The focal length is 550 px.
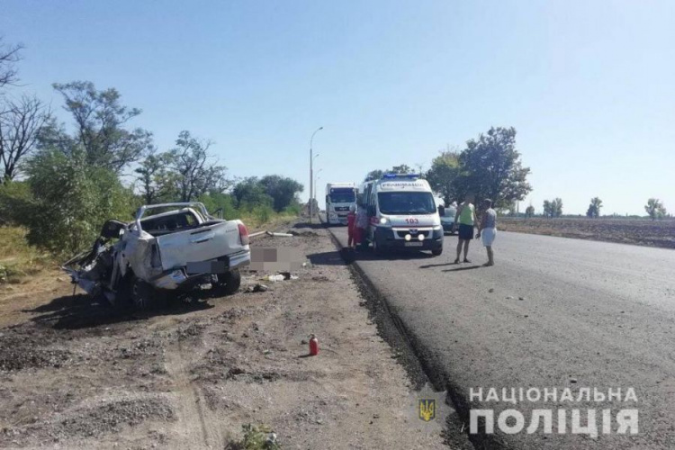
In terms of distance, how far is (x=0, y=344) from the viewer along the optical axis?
275 inches

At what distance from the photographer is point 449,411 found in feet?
14.4

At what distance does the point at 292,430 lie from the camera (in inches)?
160

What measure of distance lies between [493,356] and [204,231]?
5388mm

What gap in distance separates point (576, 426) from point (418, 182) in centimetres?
1461

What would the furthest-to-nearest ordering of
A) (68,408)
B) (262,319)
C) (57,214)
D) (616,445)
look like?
(57,214), (262,319), (68,408), (616,445)

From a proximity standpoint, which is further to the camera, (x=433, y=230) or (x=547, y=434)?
(x=433, y=230)

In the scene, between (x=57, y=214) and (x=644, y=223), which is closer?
(x=57, y=214)

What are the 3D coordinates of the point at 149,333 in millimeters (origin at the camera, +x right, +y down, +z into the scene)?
(-2540, 1468, 7445)

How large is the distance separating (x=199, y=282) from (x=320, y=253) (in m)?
9.76

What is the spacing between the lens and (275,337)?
6.98 metres

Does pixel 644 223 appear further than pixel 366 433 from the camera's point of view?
Yes

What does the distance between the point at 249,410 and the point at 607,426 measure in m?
2.70

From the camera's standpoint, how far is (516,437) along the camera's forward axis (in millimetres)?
3854

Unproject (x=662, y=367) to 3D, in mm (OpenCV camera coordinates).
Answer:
(3094, 1356, 5230)

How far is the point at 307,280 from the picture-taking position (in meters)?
12.2

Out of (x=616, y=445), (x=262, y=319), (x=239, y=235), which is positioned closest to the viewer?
(x=616, y=445)

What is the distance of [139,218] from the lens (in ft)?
31.9

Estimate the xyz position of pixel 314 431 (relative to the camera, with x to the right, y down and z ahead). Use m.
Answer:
(-0.17, 1.52, 4.06)

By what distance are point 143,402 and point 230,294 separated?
5.90 metres

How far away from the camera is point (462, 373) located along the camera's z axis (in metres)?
5.15

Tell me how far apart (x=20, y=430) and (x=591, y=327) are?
6236 mm

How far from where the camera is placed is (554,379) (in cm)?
493
